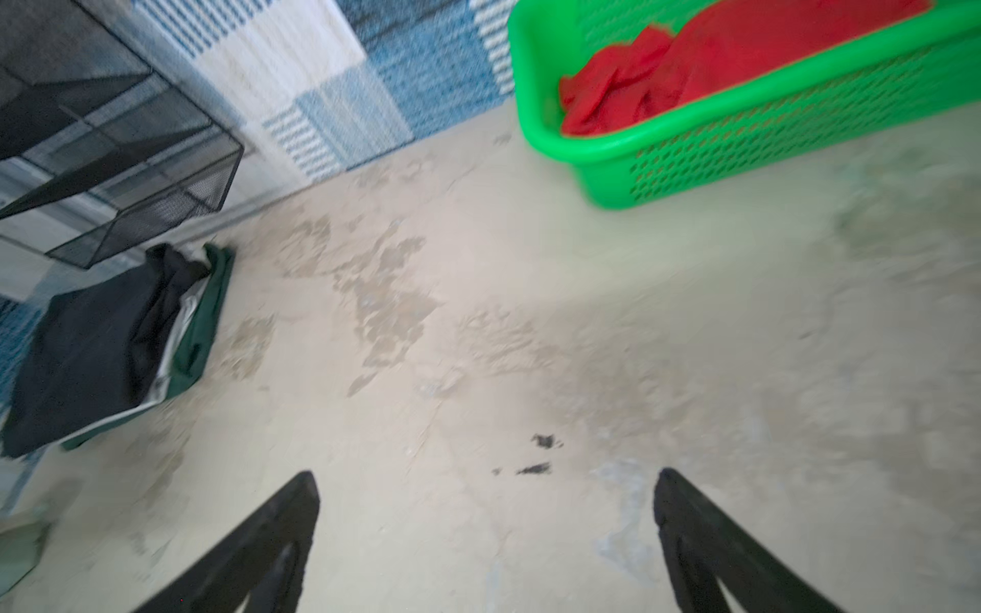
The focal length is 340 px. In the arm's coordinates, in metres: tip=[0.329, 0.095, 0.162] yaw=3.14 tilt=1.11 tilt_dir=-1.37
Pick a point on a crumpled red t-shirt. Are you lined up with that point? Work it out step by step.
Crumpled red t-shirt: pixel (744, 47)
Spot straight below the gripper: (576, 529)
Error right in the picture ≈ 0.185 m
Error up in the picture ≈ 0.285 m
Picture right, in the arm's axes = (cos(yaw), sin(yaw)) = (cos(3.14), sin(3.14)) = (-1.000, 0.002)
Picture up, in the arm's axes = (-sin(yaw), cos(yaw)) = (-0.002, -1.000)
Move = error right × picture right + error up × picture up = 0.185 × (-1.000, 0.002) + 0.285 × (-0.002, -1.000) = (-0.186, -0.285) m
New position = tip + move = (0.329, 0.095) + (-0.186, -0.285) = (0.143, -0.190) m
Length of the move = √((-0.186)² + (-0.285)²) = 0.340 m
Lined up (within 0.02 m)? 0.340 ≥ 0.02, so no
